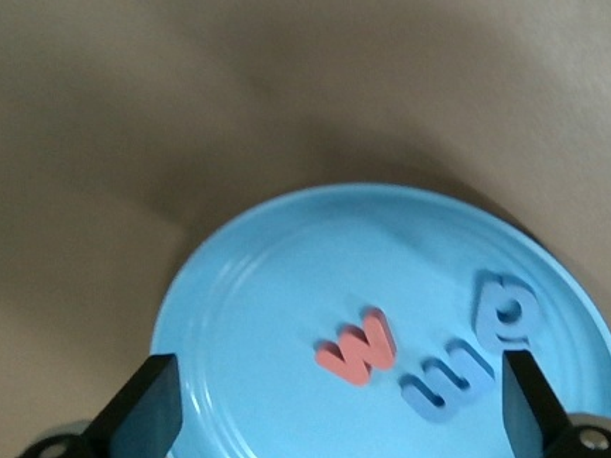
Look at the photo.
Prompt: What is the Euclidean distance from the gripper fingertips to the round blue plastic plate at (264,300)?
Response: 8.4 cm

